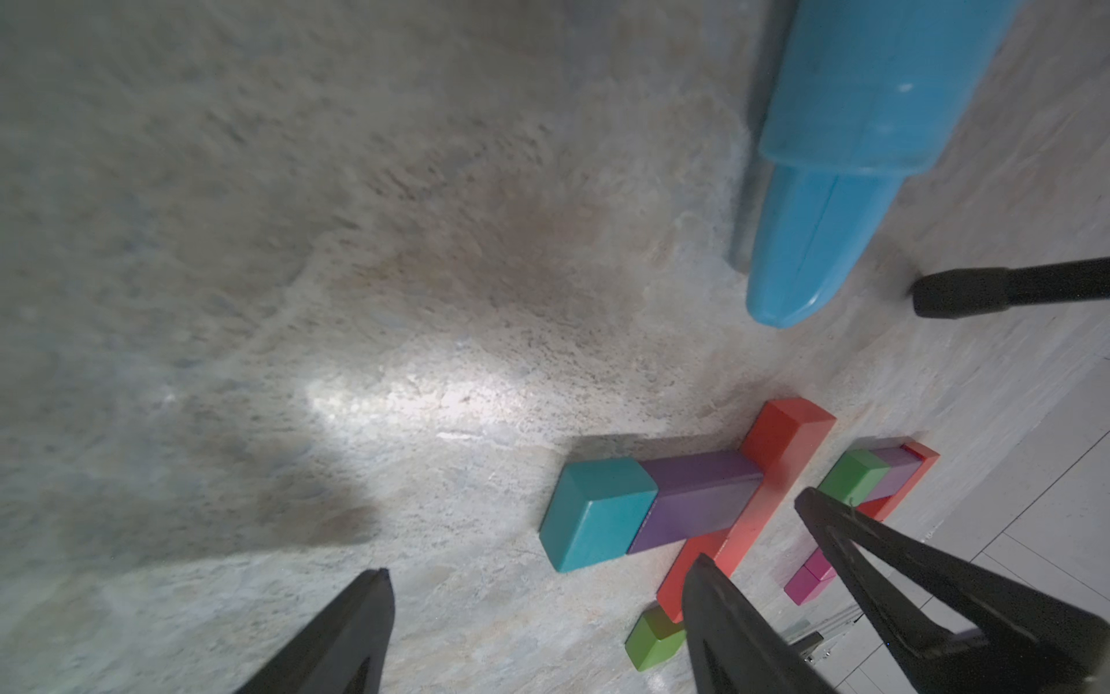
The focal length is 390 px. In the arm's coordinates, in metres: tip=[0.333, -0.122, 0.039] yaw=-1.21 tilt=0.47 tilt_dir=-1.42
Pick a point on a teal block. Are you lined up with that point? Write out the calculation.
Teal block: at (600, 510)
Spot straight below the gripper: (502, 500)
Offset right in the picture ≈ 0.024 m
Offset up in the picture ≈ -0.002 m
Picture right, in the arm's axes = (cos(yaw), sin(yaw)) = (cos(-1.21), sin(-1.21)) = (0.353, -0.936)
Picture up, in the arm's axes = (-sin(yaw), cos(yaw)) = (0.936, 0.353)
Move = offset right × picture right + offset up × picture up = 0.024 × (0.353, -0.936) + (-0.002) × (0.936, 0.353) = (0.007, -0.023) m
Goal = tip + move = (0.333, -0.122) + (0.007, -0.023) = (0.340, -0.145) m
Distance to move = √(0.007² + (-0.023)²) = 0.024 m
Lined up (within 0.02 m)? 0.024 ≥ 0.02, so no
